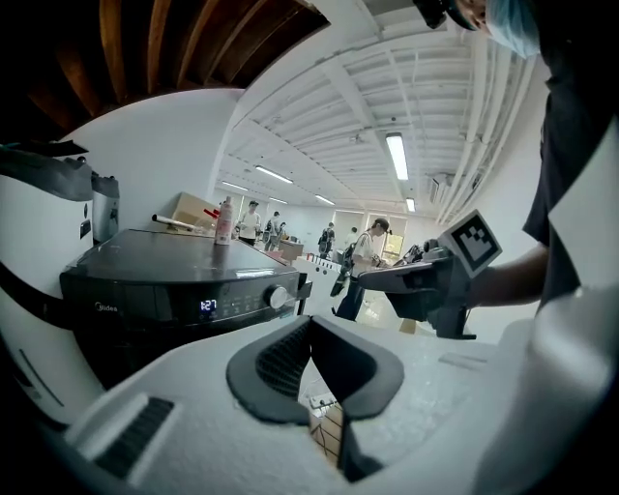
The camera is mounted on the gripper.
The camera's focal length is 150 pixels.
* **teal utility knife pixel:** Not in frame
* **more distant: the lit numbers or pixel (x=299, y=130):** Pixel (x=299, y=130)
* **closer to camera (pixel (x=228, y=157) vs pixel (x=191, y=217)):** Pixel (x=191, y=217)
